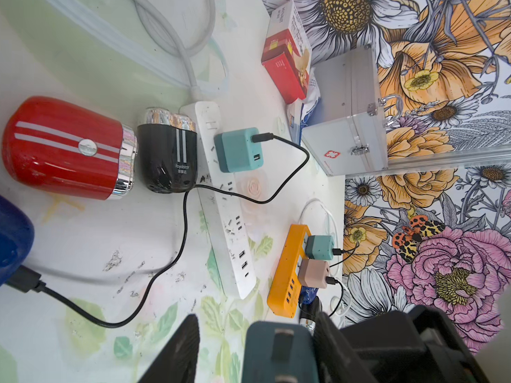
A grasp on the teal charger requires a jaw opening of about 0.050 m.
In this image, the depth of the white power strip @ (225, 210) is roughly 0.270 m.
Of the two, the teal charger and the orange power strip @ (285, 271), the one nearest the camera is the teal charger.
